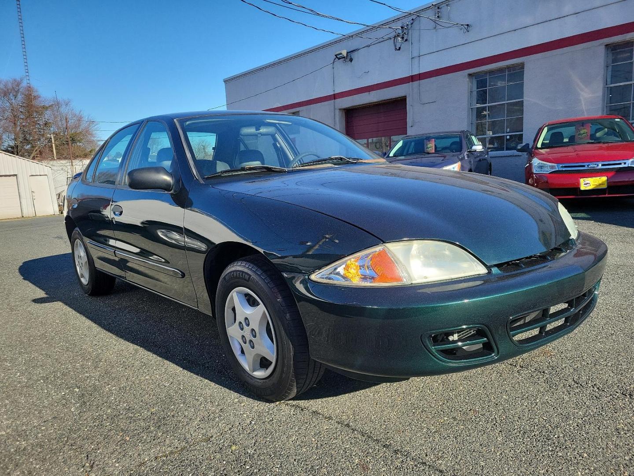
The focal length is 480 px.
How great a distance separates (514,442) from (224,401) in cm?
124

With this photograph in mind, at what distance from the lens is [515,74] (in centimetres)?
1257

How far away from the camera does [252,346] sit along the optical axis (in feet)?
7.14

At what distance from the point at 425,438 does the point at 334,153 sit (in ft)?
6.32

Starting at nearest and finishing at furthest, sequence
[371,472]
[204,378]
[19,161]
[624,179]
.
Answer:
[371,472] < [204,378] < [624,179] < [19,161]

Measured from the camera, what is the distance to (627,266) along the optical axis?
4051 millimetres

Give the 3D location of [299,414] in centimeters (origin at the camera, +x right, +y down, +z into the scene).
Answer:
(-8, 76, 205)

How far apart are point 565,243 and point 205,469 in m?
1.84

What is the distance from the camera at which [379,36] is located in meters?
15.7

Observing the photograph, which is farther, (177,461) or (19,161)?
(19,161)

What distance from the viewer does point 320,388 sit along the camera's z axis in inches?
89.0

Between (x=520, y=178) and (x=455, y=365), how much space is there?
12.1 meters

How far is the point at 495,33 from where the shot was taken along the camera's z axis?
12500 mm

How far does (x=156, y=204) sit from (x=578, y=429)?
2.34 metres

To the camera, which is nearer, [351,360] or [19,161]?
[351,360]

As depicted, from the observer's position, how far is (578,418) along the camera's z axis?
188 centimetres

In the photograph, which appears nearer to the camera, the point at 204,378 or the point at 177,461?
the point at 177,461

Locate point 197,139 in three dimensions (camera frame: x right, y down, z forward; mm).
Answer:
(-717, -591, 2840)

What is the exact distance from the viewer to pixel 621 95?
427 inches

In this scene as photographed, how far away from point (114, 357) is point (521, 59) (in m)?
12.5

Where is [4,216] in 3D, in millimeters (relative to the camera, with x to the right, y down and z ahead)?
(-15696, -1073, 23875)

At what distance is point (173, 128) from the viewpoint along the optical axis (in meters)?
2.91

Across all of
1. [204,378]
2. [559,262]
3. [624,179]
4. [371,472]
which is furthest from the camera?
[624,179]
